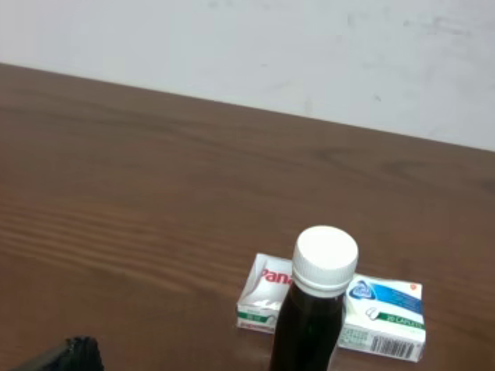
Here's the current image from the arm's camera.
Would lifting the white cap located at column 326, row 252 straight up in the picture leave it on the left side of the image?
Answer: no
To put the white cap located at column 326, row 252 at the image centre by turning the camera, should the camera turn left or right?
Answer: right
To bring the Panadol box located at column 384, row 328 to the middle of the view, should the image content be dragged left or right?
Answer: left
